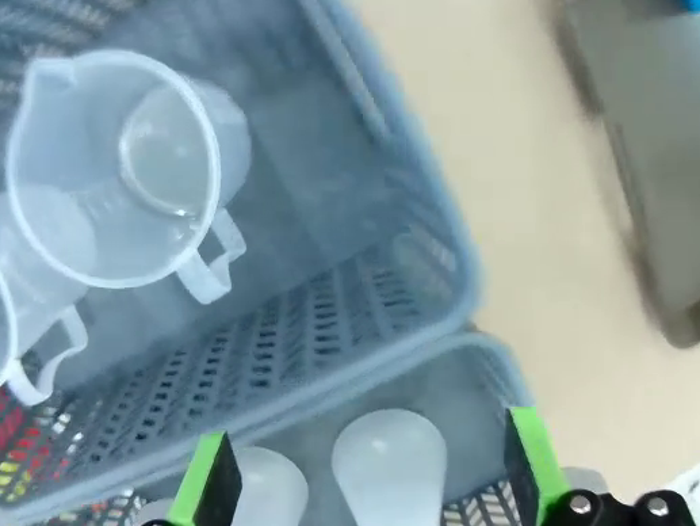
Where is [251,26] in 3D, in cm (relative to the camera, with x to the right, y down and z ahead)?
(-5.6, -14.0, 26.4)

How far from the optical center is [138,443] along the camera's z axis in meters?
0.215

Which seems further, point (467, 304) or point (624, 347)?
point (624, 347)

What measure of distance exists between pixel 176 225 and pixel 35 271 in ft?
0.304

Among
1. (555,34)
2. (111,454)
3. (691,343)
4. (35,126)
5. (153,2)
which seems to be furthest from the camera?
(691,343)

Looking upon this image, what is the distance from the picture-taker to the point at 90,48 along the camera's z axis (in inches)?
10.19

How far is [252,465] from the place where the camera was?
1.069 feet

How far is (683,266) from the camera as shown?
32.1cm

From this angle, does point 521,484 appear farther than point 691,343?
No

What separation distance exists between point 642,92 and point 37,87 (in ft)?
1.152

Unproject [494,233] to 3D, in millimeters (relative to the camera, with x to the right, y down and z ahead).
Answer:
(95, -20, 312)

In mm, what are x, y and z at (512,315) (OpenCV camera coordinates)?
(113, 35, 329)

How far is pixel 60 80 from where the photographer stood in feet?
0.561

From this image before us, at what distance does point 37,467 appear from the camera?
0.798 ft

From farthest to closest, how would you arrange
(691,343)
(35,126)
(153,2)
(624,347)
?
(624,347) > (691,343) > (153,2) > (35,126)

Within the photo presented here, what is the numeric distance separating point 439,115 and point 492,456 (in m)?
0.257

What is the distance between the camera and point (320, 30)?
267 mm

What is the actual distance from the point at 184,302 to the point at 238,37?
0.559 ft

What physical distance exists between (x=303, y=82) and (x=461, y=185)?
0.377 ft

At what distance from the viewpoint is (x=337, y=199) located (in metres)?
0.295

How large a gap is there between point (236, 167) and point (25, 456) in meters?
0.231

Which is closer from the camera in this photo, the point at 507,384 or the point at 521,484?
the point at 521,484

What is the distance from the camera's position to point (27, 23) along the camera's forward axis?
0.627 feet
